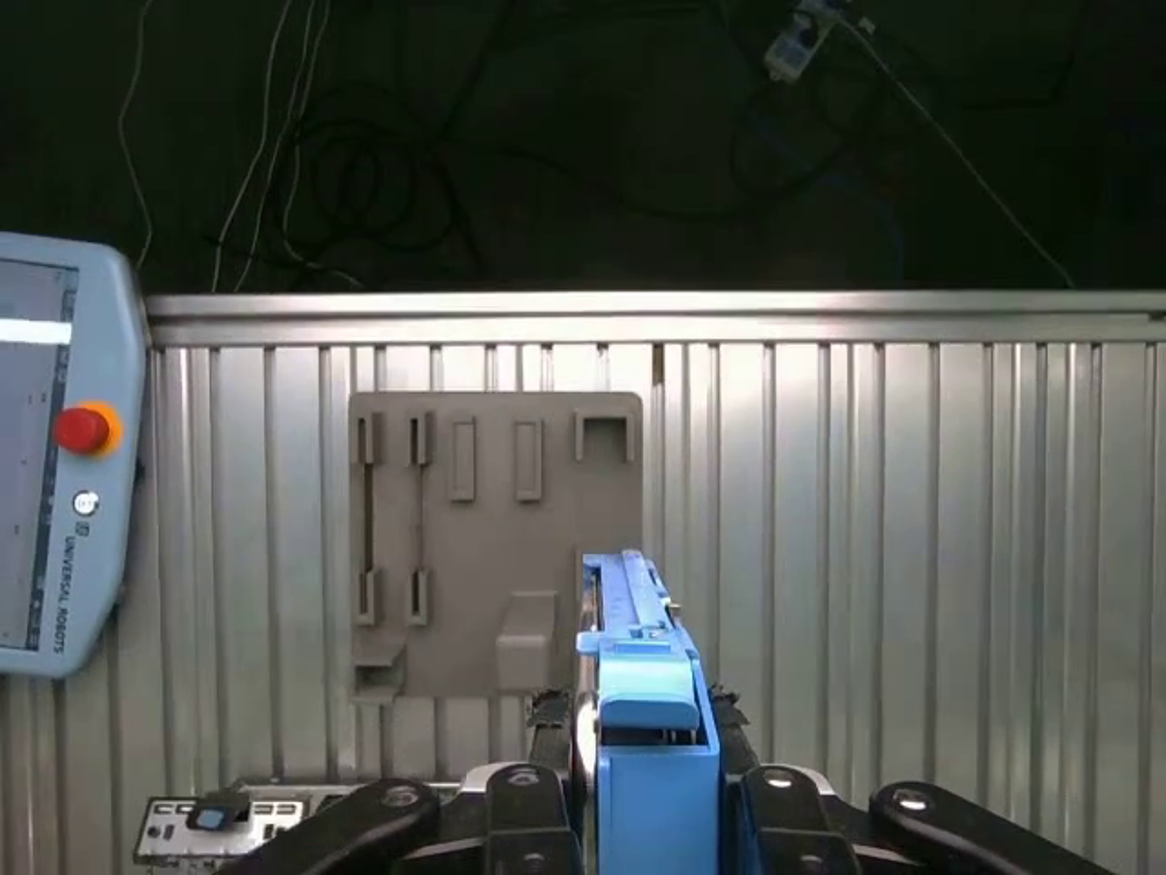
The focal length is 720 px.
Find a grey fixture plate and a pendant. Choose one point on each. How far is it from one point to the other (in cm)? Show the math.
Grey fixture plate: pixel (483, 529), depth ≈ 50.8 cm
Pendant: pixel (55, 474), depth ≈ 48.0 cm
Gap across the image ≈ 28.8 cm
Depth gap = 50.8 - 48.0 = 2.8 cm
Straight-line distance = sqrt(gap across the image^2 + depth gap^2) = sqrt(28.8^2 + 2.8^2) = 28.9 cm
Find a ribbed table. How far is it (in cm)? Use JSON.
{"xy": [911, 549], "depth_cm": 51.9}
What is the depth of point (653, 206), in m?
1.313
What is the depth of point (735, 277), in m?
1.325
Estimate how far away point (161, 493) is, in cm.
51.6
